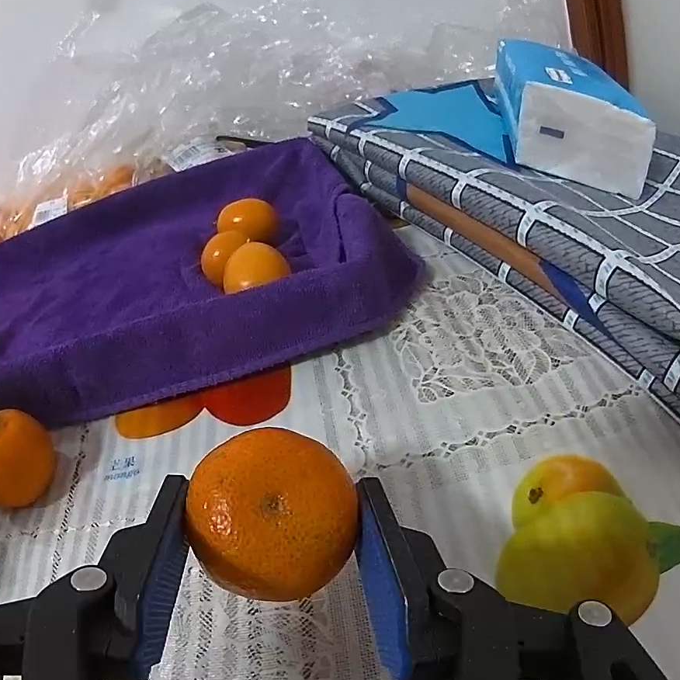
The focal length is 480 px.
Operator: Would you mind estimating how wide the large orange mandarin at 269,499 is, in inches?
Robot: Probably around 1.5 inches.
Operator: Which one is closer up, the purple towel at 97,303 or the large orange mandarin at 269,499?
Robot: The large orange mandarin sits closer.
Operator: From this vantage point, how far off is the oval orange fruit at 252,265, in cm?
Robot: 21.1 centimeters or so.
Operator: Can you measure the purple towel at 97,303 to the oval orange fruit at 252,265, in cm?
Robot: Looks like 12.9 centimeters.
